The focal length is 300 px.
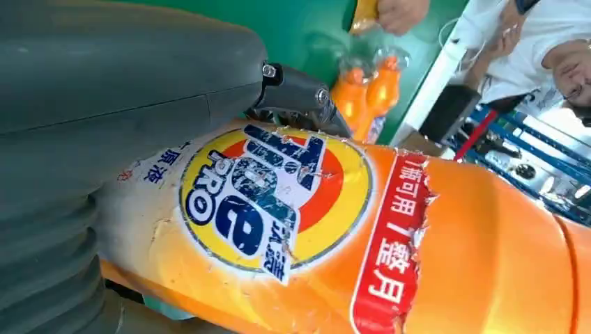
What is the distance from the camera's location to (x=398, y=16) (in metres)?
0.441
